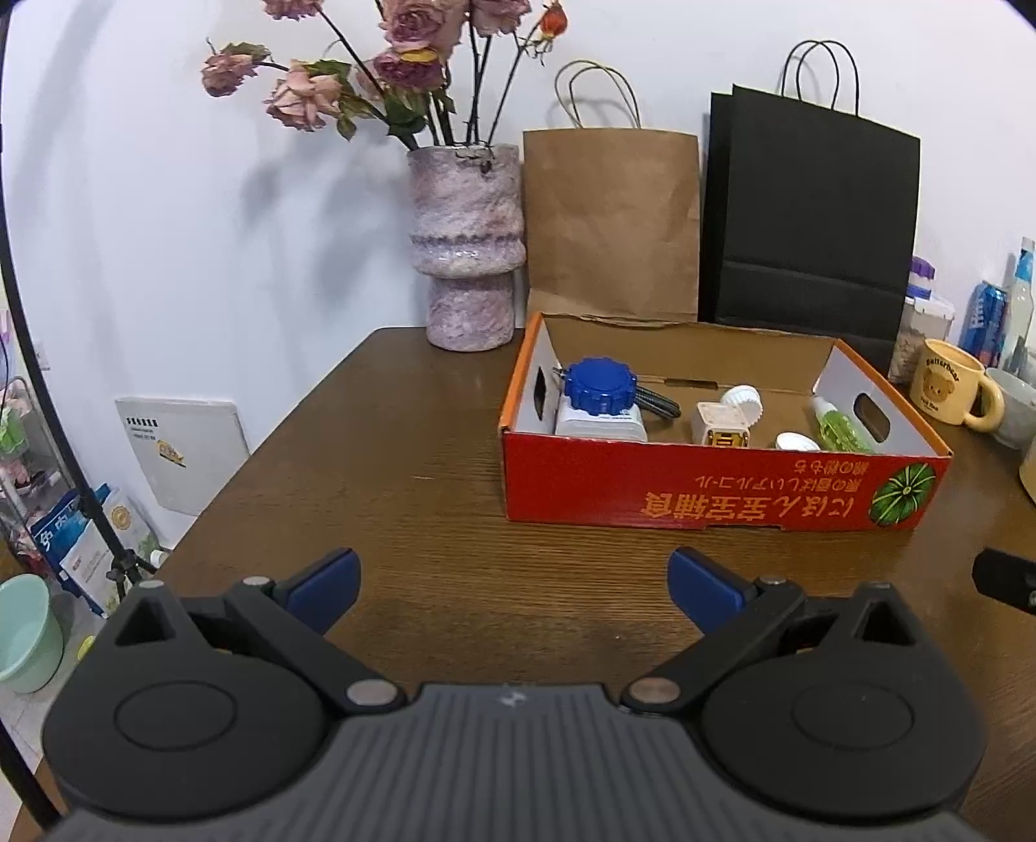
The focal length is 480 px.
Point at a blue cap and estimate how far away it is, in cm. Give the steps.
Position in the image: (599, 384)
Opposite edges: (564, 386), (635, 386)
Apparent span = 635 − 564 = 71 px
Real span ≈ 5.2 cm
Depth = focal length × real span / apparent span = 480 × 5.2 / 71 = 35.2 cm
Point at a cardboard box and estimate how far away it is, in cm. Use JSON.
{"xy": [671, 484], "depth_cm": 28.2}
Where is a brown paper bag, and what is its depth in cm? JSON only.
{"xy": [613, 206], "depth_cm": 50.0}
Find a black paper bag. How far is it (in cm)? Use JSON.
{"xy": [810, 191], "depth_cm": 40.6}
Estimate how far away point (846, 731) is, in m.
0.042
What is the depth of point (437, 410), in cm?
45.1
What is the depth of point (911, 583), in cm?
23.9
